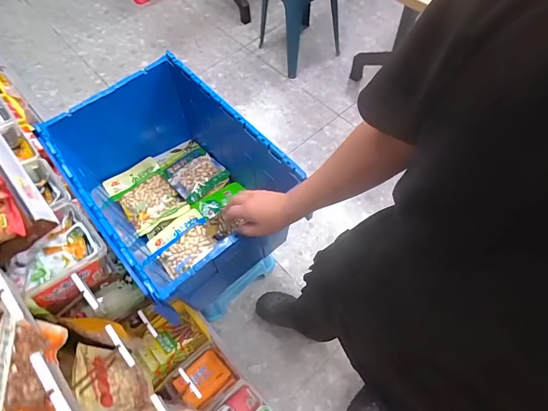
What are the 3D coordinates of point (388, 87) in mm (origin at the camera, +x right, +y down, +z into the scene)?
(134, -138, 417)

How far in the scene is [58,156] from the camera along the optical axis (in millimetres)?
813

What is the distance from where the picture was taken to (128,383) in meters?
0.707

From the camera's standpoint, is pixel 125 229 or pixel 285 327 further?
pixel 285 327

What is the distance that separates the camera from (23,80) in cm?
177.4

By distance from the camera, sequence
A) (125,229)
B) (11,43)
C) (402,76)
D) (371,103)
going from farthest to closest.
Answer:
1. (11,43)
2. (125,229)
3. (371,103)
4. (402,76)

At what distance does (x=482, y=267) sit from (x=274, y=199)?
36.6 centimetres

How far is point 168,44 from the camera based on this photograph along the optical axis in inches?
82.74

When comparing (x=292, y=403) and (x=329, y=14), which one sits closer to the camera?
(x=292, y=403)

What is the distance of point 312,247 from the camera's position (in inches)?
58.64

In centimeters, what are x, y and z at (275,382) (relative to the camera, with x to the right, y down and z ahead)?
(0.5, 61.4, 123.8)

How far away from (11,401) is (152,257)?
20.03 inches

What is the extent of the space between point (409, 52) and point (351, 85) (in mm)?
1581

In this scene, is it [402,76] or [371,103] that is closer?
[402,76]

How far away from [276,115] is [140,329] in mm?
1163

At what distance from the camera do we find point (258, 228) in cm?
67.5

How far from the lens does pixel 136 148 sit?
1130 mm

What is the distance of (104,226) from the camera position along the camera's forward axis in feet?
2.414

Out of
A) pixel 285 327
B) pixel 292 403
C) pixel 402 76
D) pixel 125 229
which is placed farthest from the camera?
pixel 285 327

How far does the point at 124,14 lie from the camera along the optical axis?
205.4 centimetres

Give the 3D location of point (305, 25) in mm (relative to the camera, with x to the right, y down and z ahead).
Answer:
(177, -1004, 1987)

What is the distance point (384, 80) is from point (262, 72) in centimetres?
165.5

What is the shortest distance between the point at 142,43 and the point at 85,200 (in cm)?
161.6
